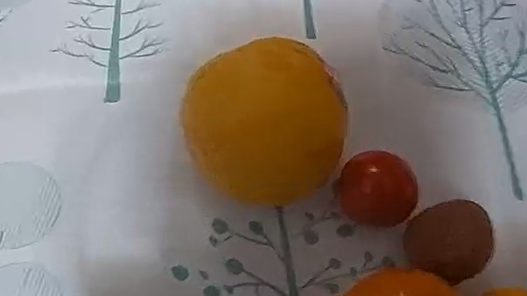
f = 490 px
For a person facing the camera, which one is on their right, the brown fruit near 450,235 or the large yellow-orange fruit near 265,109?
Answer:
the large yellow-orange fruit
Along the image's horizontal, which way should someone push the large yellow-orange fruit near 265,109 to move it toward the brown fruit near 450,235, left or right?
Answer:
right
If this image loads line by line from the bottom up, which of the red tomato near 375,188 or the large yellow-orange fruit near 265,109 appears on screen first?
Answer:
the red tomato
